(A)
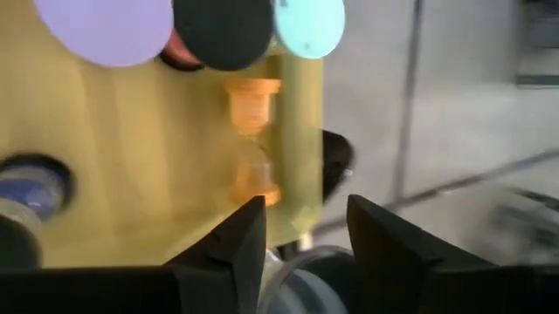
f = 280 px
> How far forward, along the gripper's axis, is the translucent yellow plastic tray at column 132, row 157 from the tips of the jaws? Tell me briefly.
Estimated 0.099 metres.
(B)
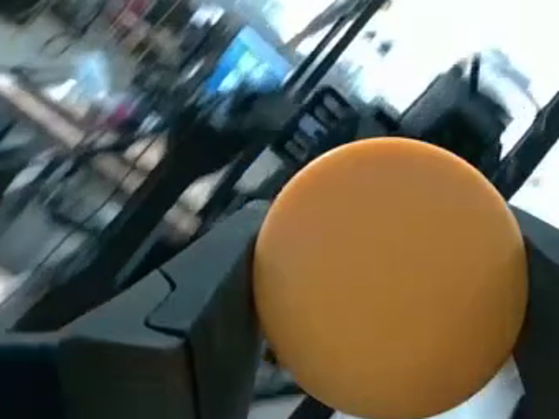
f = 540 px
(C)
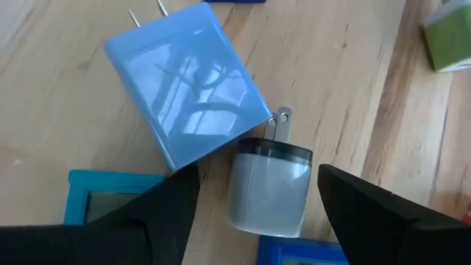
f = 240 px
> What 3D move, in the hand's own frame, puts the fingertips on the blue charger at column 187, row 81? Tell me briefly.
Estimate: 0.031 metres left, 0.042 metres up and 0.003 metres back.
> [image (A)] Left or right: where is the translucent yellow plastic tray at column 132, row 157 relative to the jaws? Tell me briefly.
Left, I think.
